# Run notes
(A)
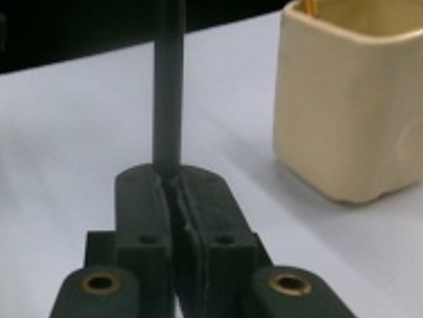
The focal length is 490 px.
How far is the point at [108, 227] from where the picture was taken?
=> 30.4 centimeters
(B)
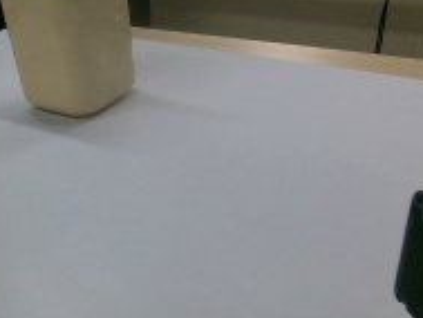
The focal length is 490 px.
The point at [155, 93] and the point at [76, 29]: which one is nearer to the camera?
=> the point at [76, 29]
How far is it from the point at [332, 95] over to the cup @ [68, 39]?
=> 21.2 centimeters
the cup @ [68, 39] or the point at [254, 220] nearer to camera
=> the point at [254, 220]
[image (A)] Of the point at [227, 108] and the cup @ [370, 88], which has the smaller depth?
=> the cup @ [370, 88]
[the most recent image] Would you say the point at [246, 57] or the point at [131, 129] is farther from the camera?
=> the point at [246, 57]
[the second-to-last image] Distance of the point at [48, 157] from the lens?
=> 37.3 centimeters
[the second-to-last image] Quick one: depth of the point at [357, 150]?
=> 29.3 centimeters
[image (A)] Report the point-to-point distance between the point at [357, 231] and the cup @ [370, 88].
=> 8.6 centimeters
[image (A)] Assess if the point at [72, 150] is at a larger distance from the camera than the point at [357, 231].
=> yes
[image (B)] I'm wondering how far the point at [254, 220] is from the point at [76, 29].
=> 19.7 centimeters
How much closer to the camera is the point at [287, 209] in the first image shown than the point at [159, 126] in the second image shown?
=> 5.8 centimeters
